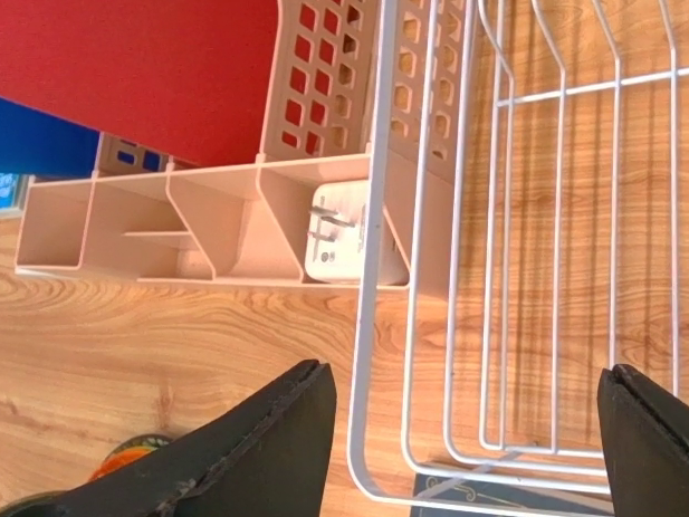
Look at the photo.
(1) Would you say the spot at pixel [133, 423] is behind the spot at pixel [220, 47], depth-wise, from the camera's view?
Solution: Yep.
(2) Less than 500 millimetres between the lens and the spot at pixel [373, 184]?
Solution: Yep.
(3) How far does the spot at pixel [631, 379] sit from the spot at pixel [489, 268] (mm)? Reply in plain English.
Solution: The direct distance between the spot at pixel [489, 268] and the spot at pixel [631, 379] works out to 276 millimetres.
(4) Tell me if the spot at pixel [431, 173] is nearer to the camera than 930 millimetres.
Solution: Yep.
